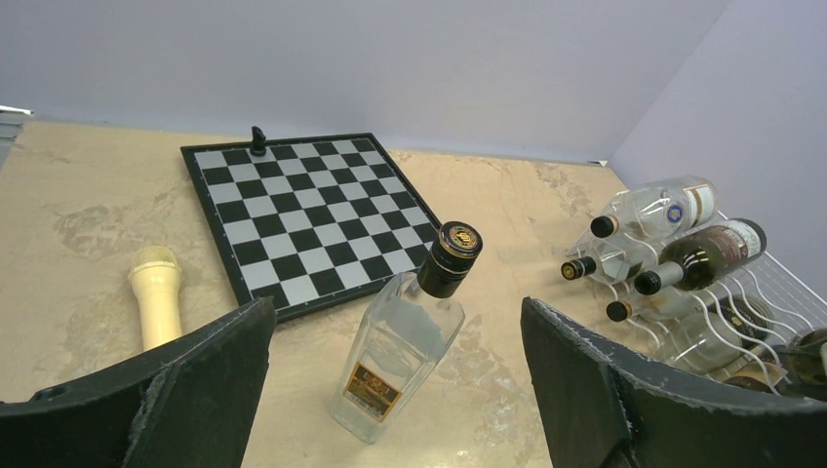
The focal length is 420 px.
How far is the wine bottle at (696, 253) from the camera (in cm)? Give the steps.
True size ≈ 7.0 cm
Opposite edges: (689, 235), (709, 285)
Size in pixels = √((709 − 689)² + (285 − 235)²) = 54 px
Depth = focal length × true size / size in pixels = 420 × 7.0 / 54 = 54.4 cm
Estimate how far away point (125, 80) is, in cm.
59.2
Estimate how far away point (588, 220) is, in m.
0.829
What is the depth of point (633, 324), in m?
0.655
